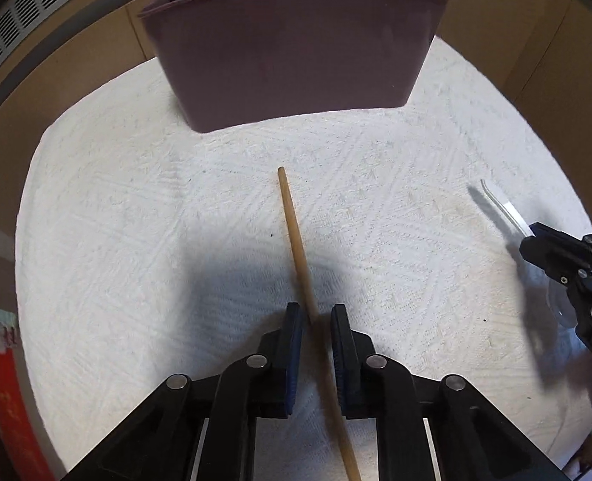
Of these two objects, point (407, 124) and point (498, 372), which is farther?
point (407, 124)

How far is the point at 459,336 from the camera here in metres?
0.115

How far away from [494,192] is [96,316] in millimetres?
279

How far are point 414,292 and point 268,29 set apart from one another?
162mm

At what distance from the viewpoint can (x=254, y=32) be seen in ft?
0.345

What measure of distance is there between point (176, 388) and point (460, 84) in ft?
1.046

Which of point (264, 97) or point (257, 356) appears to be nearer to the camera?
point (257, 356)

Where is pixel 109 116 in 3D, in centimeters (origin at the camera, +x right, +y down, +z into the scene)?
(-19.2, -12.4, 19.3)

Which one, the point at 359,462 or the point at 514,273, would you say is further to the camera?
the point at 514,273

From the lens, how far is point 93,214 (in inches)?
5.94

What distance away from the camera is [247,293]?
0.424 ft

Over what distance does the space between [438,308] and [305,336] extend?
0.238 feet

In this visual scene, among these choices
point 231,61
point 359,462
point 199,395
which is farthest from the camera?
point 231,61

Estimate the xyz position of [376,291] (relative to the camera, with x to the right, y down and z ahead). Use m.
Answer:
(0.041, 0.026, 0.127)

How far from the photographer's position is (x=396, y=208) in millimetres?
144

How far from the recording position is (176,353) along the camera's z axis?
0.118 meters

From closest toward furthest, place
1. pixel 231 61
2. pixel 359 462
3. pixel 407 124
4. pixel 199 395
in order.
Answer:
1. pixel 199 395
2. pixel 359 462
3. pixel 231 61
4. pixel 407 124

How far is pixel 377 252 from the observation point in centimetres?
13.5

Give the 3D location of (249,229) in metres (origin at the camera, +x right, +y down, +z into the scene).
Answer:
(-0.025, -0.006, 0.142)

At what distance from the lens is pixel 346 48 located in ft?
0.403

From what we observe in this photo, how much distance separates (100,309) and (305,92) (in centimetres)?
19.4

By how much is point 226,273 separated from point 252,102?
111 millimetres

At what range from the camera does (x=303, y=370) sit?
0.115 meters
